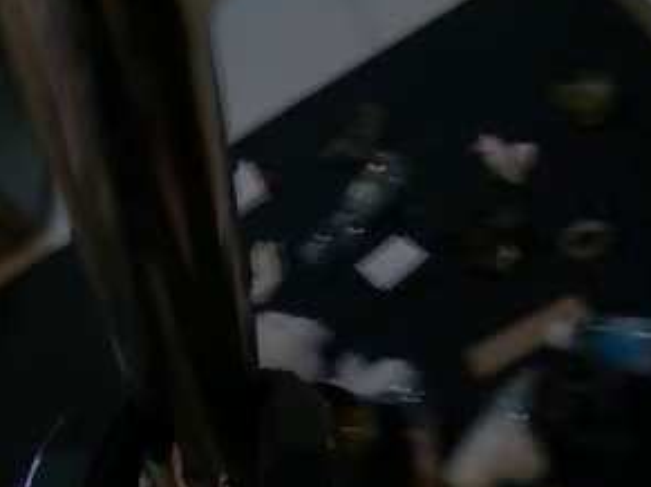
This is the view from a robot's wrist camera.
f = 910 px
Guess how far the spot at pixel (291, 396) is from the lens.
(1) 99 mm (2) 177 mm (3) 318 mm (4) 55 mm
=> (1) 99 mm
Tell me the distance from the camera to the spot at pixel (50, 450).
(1) 165 mm (2) 303 mm (3) 49 mm (4) 90 mm
=> (4) 90 mm
For the spot at pixel (376, 293) and the spot at pixel (629, 313), whose distance to the camera is larger?
(1) the spot at pixel (376, 293) (2) the spot at pixel (629, 313)
=> (1) the spot at pixel (376, 293)
